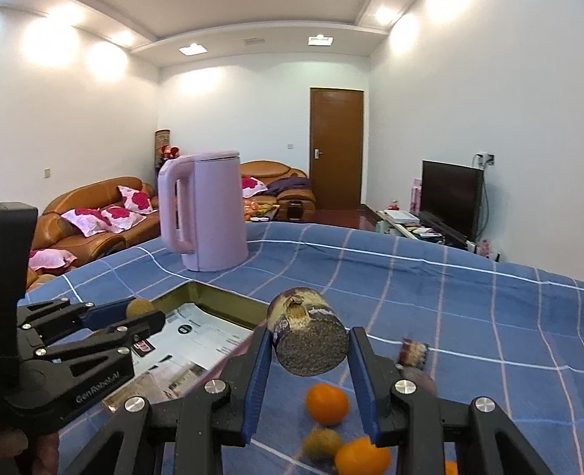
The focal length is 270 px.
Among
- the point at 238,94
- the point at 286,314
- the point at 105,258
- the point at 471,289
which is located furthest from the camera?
the point at 238,94

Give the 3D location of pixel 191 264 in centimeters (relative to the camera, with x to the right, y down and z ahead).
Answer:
(-18.8, 4.7, 48.5)

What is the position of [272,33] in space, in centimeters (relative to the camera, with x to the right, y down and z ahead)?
(-31.3, -289.0, 304.7)

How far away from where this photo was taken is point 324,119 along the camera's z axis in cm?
407.5

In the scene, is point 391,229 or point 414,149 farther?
point 414,149

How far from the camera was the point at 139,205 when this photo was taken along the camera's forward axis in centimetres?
269.4

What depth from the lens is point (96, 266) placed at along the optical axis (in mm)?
424

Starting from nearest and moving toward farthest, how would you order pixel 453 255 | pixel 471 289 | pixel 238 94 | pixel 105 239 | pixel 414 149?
pixel 471 289 → pixel 453 255 → pixel 105 239 → pixel 414 149 → pixel 238 94

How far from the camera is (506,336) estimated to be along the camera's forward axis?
0.856 feet

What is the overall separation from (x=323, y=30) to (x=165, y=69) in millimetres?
2729

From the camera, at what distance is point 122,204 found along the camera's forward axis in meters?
2.68

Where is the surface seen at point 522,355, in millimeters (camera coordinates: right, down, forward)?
(282, 137, 221)

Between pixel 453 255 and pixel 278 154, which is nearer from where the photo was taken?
pixel 453 255

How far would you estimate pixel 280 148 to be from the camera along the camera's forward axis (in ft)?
13.71

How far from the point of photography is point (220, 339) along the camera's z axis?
29.7 cm

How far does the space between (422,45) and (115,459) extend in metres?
3.01

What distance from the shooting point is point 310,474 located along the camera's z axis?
139mm

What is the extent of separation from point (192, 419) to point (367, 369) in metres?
0.06

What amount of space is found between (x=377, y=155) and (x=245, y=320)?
387.2 centimetres

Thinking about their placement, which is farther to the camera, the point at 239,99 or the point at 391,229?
the point at 239,99

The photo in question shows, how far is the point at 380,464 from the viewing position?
125 mm

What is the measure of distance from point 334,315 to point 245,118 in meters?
4.45

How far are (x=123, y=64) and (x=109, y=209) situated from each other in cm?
234.2
